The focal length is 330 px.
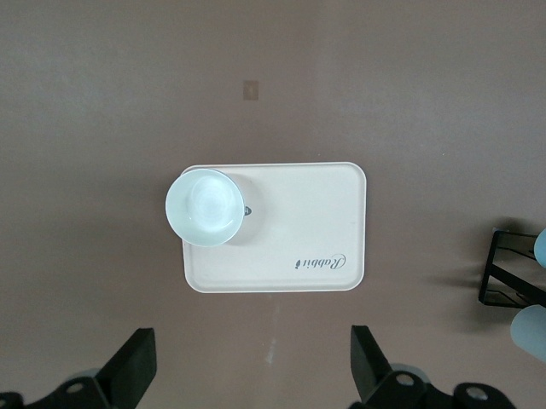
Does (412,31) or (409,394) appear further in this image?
(412,31)

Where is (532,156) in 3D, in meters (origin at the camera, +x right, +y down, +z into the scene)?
(0.417, -0.084, 0.531)

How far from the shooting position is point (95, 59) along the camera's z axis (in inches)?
20.37

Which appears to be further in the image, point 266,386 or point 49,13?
point 266,386

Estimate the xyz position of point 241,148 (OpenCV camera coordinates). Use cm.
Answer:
(-5.5, -9.7, 53.8)

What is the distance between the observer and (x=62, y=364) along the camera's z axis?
0.614 meters

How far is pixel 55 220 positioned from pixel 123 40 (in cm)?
32.2

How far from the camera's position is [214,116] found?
0.530 m

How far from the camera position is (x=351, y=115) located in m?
0.525

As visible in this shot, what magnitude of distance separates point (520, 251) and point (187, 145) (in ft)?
1.936

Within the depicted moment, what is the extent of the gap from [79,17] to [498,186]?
720mm

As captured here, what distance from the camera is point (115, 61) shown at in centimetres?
51.7

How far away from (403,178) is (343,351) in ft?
1.072

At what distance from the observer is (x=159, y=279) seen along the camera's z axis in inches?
22.87

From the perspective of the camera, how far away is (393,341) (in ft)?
1.947

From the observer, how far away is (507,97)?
0.515 meters

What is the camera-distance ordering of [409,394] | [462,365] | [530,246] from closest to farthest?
[409,394] < [530,246] < [462,365]

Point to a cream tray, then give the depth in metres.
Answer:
[290, 247], 0.565 metres

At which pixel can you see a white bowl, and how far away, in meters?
(206, 205), 0.536 meters
